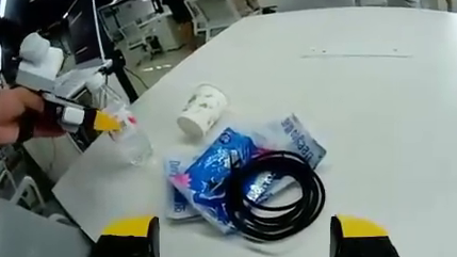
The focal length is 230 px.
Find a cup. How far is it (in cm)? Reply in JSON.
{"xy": [208, 102], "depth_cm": 38.3}
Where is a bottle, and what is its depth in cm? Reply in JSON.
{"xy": [134, 146], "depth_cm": 34.5}
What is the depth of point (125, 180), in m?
0.35
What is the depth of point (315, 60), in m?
0.52
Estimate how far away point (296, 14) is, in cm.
96.9
